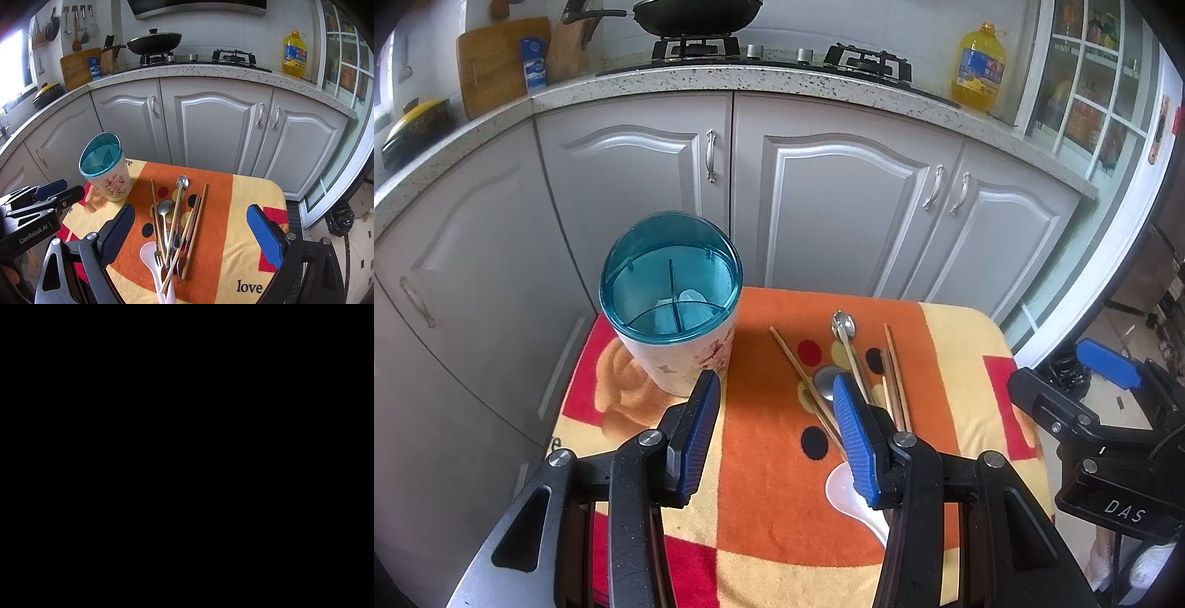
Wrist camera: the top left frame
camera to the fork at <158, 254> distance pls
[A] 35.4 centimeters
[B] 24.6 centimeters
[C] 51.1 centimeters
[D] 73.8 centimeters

B

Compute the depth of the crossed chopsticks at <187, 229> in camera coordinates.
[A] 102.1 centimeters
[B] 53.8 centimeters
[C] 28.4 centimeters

C

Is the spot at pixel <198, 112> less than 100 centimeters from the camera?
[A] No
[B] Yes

B

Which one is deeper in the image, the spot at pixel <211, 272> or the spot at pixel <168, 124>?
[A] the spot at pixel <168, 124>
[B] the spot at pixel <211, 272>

A

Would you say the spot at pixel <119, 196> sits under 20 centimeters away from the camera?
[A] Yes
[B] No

B

